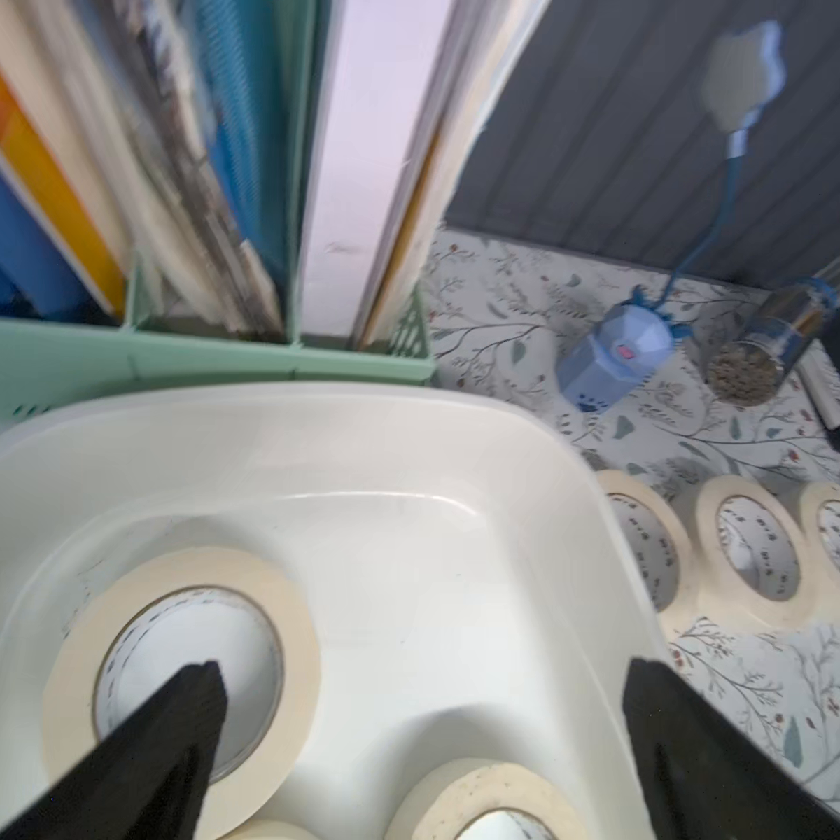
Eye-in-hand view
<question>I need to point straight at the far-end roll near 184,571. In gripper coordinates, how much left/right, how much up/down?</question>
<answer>Left 11.8 cm / down 8.4 cm</answer>
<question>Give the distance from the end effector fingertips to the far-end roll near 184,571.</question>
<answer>Approx. 18.6 cm</answer>
